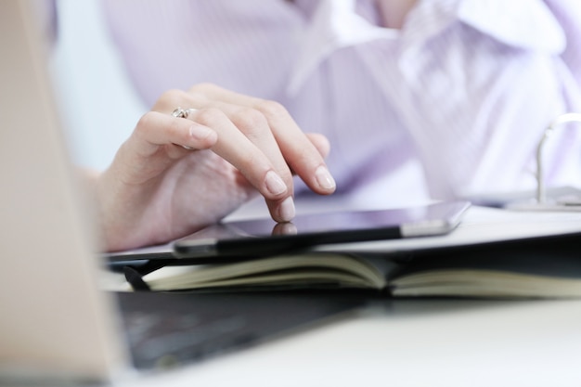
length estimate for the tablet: 7.3 inches
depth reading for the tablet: 22.7 inches
